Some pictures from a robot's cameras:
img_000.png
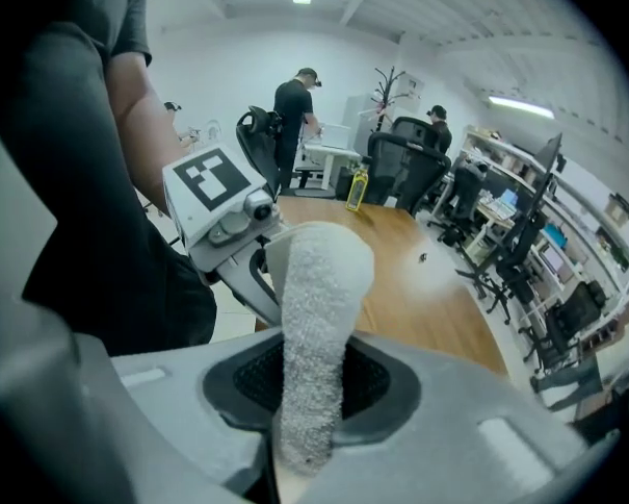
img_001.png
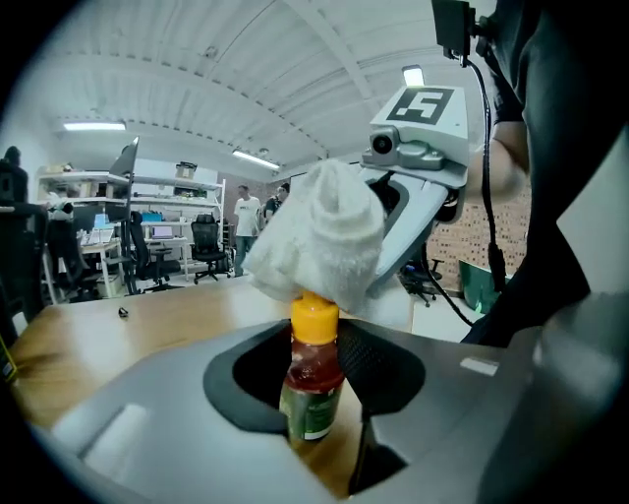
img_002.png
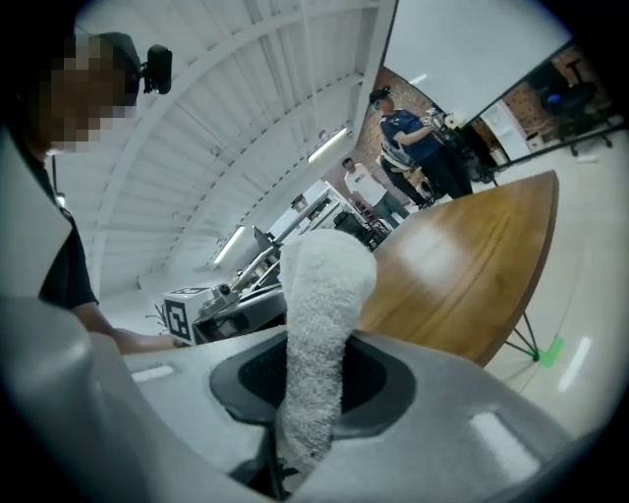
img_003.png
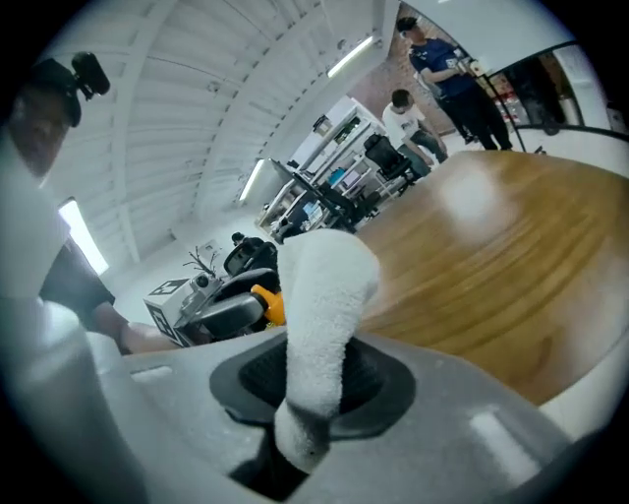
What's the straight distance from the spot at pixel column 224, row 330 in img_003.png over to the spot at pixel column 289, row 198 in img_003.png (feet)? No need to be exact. 13 feet
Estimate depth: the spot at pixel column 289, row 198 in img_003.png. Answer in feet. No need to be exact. 12 feet
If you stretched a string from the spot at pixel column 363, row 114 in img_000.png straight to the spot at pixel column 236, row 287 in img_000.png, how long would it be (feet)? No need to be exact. 6 feet
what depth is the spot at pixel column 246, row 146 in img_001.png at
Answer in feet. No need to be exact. 10 feet
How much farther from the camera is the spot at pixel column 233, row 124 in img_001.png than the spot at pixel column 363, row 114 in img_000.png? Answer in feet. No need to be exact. 3 feet
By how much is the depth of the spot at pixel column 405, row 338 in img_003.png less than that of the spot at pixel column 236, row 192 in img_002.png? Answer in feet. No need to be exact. 8 feet
